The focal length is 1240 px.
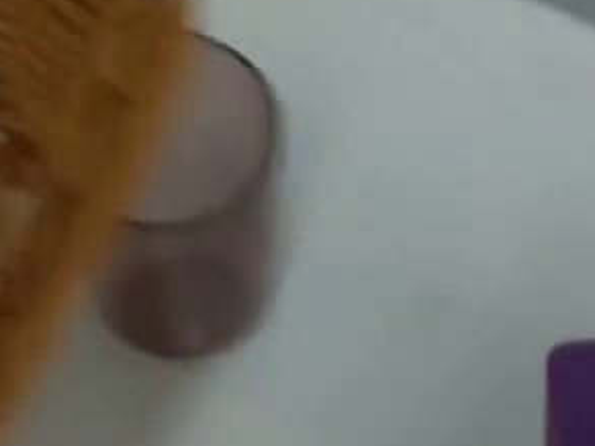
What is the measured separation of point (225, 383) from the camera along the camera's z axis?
0.437 m

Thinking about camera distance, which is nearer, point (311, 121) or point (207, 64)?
point (207, 64)

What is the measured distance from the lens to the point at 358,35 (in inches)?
20.87

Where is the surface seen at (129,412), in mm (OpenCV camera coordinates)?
(-59, 66, 429)

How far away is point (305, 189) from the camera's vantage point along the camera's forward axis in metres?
0.486

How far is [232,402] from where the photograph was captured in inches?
17.05

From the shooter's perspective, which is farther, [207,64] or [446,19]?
[446,19]

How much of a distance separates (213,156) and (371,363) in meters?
0.100

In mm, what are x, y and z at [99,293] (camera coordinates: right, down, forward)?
(-68, 24, 424)

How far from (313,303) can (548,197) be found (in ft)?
0.336

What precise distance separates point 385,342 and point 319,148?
9.0 centimetres

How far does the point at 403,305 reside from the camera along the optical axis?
0.458 meters

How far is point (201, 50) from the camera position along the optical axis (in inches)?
15.42

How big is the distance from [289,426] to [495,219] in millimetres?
118

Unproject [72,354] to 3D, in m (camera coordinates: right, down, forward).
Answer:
(-0.081, 0.047, 0.441)

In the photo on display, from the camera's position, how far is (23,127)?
44.2cm

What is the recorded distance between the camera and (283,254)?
468 mm

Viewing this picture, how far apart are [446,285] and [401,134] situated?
0.071m

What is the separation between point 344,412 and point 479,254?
84 mm

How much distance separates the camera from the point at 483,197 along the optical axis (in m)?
0.486
